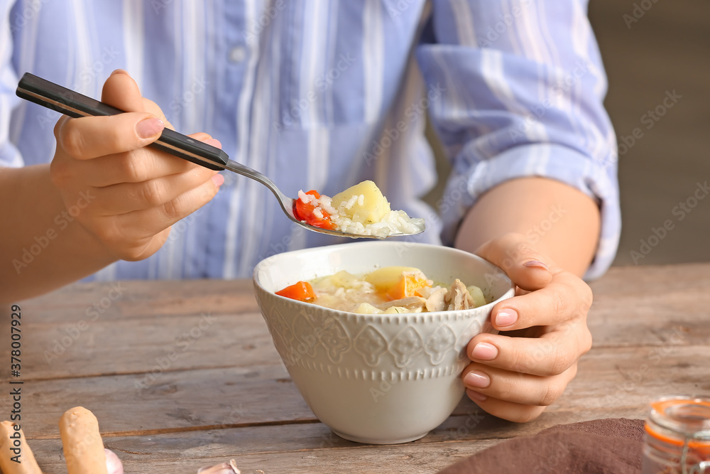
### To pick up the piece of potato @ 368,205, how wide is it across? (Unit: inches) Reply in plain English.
0.9 inches

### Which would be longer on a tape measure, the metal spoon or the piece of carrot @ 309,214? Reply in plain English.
The metal spoon is bigger in reality.

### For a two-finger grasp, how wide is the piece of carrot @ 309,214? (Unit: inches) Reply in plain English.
Around 0.7 inches, I'd say.

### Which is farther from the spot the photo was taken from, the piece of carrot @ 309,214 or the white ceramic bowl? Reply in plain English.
The farther one is the piece of carrot.

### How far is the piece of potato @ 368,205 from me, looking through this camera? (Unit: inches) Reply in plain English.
It's 20.5 inches away.

